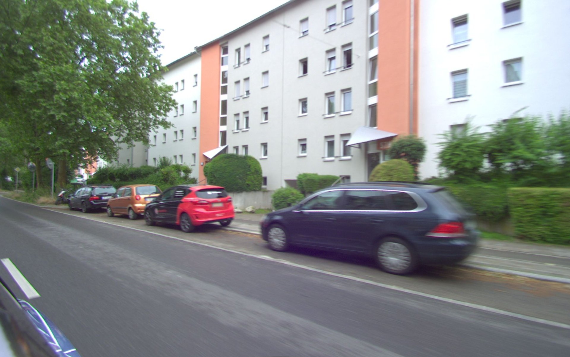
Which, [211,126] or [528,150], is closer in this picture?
[528,150]

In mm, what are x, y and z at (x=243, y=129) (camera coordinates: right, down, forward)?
(-2969, -3809, 24038)

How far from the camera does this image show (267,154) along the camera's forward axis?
72.2 feet

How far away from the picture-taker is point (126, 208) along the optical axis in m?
12.9

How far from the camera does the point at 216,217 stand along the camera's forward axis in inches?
364

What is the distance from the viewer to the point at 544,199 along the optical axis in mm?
8410

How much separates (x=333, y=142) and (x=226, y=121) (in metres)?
12.8

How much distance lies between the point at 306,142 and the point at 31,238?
48.5ft

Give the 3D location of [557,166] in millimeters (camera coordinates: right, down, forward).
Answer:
(8343, -315, 8940)

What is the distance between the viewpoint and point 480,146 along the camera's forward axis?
35.6 ft

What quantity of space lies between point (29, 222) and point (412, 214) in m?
14.1

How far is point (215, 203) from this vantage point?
370 inches

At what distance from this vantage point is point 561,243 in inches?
321

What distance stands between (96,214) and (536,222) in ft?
61.8

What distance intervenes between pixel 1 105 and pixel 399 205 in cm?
4312

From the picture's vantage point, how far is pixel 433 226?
4535mm

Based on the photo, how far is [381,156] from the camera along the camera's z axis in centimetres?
1604

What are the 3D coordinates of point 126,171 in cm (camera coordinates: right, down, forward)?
(-1677, -64, 3223)

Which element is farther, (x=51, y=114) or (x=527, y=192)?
(x=51, y=114)

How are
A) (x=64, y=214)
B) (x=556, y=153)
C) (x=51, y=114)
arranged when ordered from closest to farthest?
(x=556, y=153) → (x=64, y=214) → (x=51, y=114)

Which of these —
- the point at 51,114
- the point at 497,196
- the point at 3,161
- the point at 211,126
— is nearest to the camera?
the point at 497,196

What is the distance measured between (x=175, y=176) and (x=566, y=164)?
22.9m

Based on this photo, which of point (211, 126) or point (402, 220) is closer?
point (402, 220)
